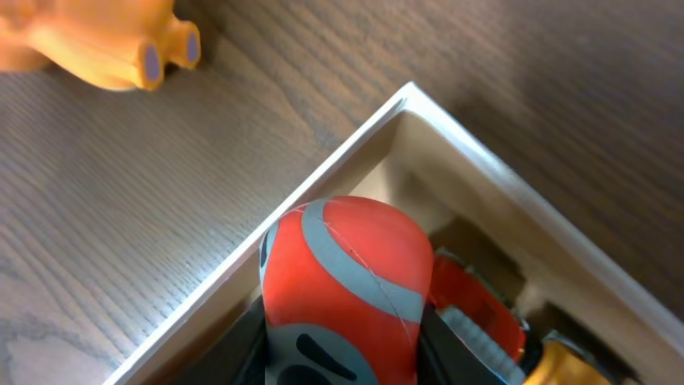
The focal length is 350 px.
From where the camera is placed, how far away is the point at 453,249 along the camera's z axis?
19.7 centimetres

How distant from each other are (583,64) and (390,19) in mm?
116

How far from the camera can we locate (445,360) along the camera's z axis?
0.210 feet

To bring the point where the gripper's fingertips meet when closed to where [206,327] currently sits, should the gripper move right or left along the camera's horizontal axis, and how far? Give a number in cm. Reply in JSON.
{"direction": "left", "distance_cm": 5.4}

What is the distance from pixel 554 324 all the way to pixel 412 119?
156 millimetres

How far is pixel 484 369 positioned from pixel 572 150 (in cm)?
18.4

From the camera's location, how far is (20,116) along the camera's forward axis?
229mm

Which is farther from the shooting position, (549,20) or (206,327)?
(549,20)

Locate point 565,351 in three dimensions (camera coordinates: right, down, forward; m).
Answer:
(0.101, 0.071, 0.152)

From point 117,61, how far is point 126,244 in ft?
0.364

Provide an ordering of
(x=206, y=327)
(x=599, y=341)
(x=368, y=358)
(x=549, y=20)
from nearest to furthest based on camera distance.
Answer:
1. (x=368, y=358)
2. (x=206, y=327)
3. (x=599, y=341)
4. (x=549, y=20)

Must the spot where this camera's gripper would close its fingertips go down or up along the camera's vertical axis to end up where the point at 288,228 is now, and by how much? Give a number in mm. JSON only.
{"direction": "up", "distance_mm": 26}

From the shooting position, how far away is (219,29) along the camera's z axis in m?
0.222

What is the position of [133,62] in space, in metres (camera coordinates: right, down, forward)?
(-0.101, -0.063, 0.168)

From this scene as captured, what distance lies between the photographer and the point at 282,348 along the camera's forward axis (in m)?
0.075

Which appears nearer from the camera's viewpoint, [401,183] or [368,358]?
[368,358]

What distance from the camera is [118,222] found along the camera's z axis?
0.715 ft

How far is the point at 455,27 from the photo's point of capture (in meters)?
0.208

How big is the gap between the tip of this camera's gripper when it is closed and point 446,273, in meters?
0.077

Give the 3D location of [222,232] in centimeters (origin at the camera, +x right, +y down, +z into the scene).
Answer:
(-7.1, 2.5, 21.1)

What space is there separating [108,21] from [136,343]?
0.182 m

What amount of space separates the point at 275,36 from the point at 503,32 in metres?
0.139

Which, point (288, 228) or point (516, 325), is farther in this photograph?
point (516, 325)

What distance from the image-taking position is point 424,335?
0.075 metres

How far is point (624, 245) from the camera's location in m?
0.191

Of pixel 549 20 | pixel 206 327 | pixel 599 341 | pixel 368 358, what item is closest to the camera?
pixel 368 358

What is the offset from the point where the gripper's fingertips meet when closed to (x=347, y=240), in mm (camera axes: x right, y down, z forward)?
(2, -24, -16)
